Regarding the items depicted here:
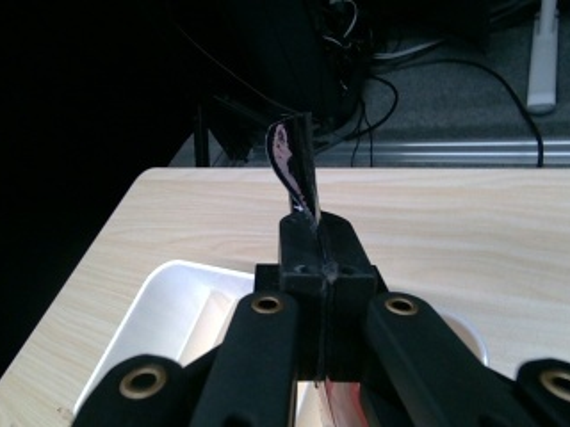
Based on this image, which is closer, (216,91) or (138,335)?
(138,335)

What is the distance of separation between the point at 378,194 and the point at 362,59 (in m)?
1.160

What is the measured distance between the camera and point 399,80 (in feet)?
4.456

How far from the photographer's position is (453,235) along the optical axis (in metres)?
0.315

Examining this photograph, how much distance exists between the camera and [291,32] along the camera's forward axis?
1071mm

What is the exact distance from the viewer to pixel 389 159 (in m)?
1.183

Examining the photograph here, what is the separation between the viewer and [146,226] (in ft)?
1.578

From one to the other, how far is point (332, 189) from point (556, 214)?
187 mm

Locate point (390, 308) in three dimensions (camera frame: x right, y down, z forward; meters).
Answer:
(0.019, 0.017, 0.070)

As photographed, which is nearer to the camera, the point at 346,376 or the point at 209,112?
the point at 346,376

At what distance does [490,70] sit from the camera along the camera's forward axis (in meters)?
1.210

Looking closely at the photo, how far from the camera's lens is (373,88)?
140.0cm

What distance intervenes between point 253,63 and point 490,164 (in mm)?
719

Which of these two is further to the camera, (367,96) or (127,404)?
(367,96)

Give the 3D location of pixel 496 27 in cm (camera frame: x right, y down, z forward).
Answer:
(69.4, -61.3, 128.8)

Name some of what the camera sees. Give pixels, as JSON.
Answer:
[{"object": "thin red packet", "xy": [293, 169]}]

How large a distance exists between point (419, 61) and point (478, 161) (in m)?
0.510

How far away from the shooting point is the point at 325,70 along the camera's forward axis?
118.6 cm
